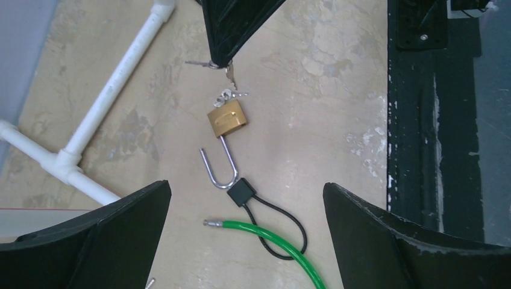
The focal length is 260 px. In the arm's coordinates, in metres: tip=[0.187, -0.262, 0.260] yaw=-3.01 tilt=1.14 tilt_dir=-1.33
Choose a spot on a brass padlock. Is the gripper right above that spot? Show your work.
Brass padlock: at (228, 120)
Where the gripper would land: (293, 209)
Offset right in the picture ~ -0.097 m
Offset up in the picture ~ 0.140 m
Picture right, in the arm's axes = (cos(yaw), sin(yaw)) = (cos(-3.01), sin(-3.01)) = (-0.991, -0.131)
Picture up, in the arm's axes = (-sin(yaw), cos(yaw)) = (0.131, -0.991)
Move = offset right * picture right + offset up * picture up = -0.097 * (-0.991, -0.131) + 0.140 * (0.131, -0.991) = (0.114, -0.126) m
New position = tip + move = (0.187, -0.262) + (0.114, -0.126) = (0.301, -0.388) m
Length of the move = sqrt(0.114**2 + (-0.126)**2) = 0.170 m
Lined up (within 0.02 m)? 0.170 >= 0.02, so no
